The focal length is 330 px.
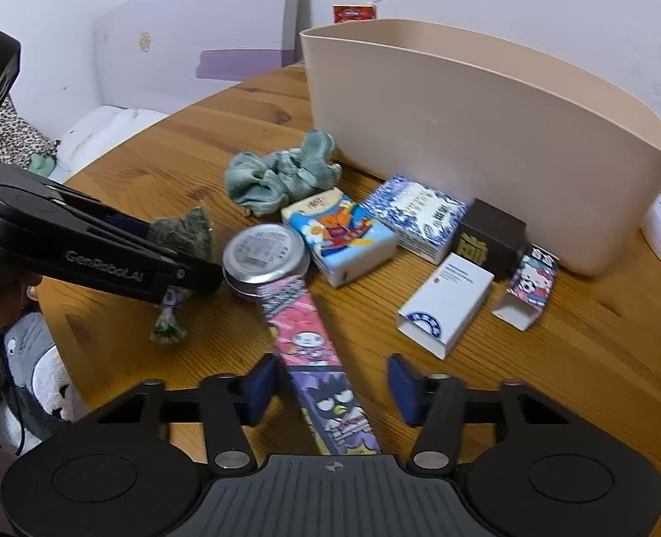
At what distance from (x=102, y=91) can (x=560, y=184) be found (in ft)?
6.852

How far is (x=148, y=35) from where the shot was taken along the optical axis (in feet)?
2.944

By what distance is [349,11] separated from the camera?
364 mm

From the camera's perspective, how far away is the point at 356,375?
16.3 cm

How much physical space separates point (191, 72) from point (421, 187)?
3.218 ft

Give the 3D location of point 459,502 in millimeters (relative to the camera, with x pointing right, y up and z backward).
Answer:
(22, -39, -43)

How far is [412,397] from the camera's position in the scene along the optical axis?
9.6 cm

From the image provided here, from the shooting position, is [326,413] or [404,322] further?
[404,322]

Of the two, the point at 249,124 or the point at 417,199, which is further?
the point at 249,124

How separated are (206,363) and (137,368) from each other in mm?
46

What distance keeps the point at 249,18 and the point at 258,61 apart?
12.6cm

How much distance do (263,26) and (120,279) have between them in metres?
0.777

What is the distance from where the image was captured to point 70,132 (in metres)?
1.276

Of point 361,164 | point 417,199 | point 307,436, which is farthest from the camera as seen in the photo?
point 361,164

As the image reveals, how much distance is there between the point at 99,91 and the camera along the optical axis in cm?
137.6

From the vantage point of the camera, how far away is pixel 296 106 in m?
0.397

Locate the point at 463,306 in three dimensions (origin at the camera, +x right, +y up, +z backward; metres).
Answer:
(0.071, -0.020, -0.170)

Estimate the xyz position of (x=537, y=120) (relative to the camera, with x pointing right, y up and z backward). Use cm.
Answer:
(10.9, 8.0, -14.2)

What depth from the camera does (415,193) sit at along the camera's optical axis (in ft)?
0.727

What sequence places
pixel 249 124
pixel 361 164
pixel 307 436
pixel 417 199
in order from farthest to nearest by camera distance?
pixel 249 124 → pixel 361 164 → pixel 417 199 → pixel 307 436

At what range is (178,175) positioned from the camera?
0.302 metres

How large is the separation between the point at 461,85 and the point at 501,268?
4.38 inches

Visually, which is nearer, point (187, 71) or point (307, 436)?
point (307, 436)
